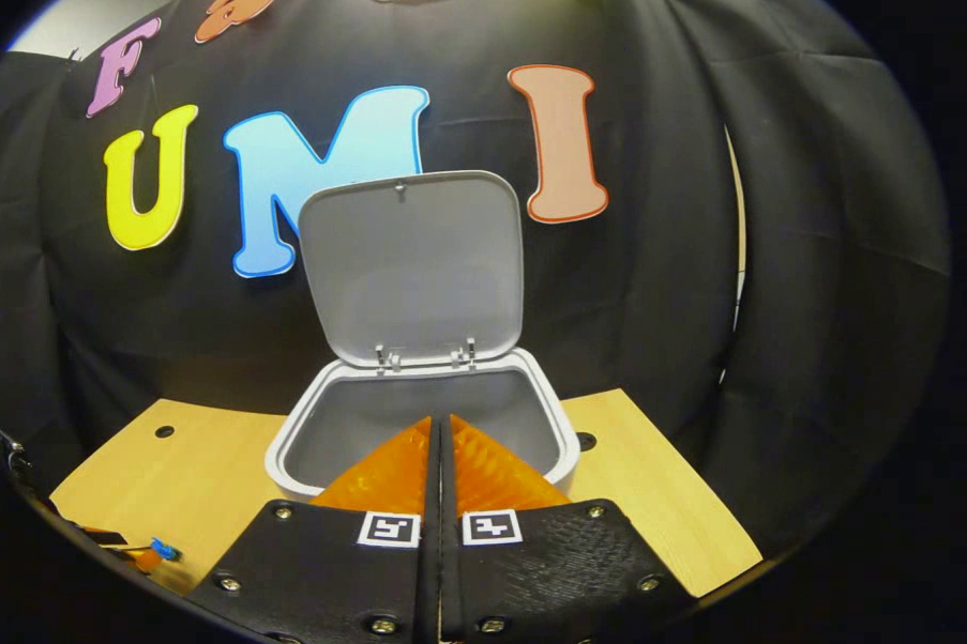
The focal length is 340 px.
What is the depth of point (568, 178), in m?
0.493
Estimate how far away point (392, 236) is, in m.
0.277
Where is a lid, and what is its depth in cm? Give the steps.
Pixel: (409, 239)
Opposite edges: (308, 283), (521, 259)
Apparent size = √((521 - 308)² + (283 - 259)²) = 214 px
Real size ≈ 18.8 cm
Depth = focal length × real size / apparent size = 340 × 18.8 / 214 = 29.9 cm
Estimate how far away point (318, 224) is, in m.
0.271
